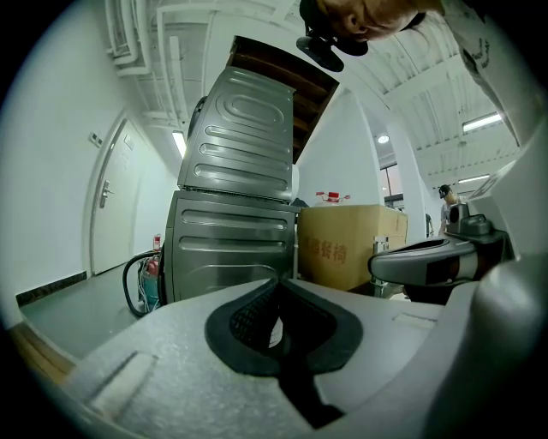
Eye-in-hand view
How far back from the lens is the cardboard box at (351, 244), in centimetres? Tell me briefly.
About 52 cm.

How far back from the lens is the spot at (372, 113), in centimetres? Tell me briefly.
About 128 cm.

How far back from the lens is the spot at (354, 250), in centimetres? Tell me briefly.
About 50 cm.

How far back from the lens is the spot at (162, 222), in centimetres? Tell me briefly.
About 256 cm.

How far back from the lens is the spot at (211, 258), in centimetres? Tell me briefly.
About 42 cm.

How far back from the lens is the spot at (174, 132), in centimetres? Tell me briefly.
About 160 cm.

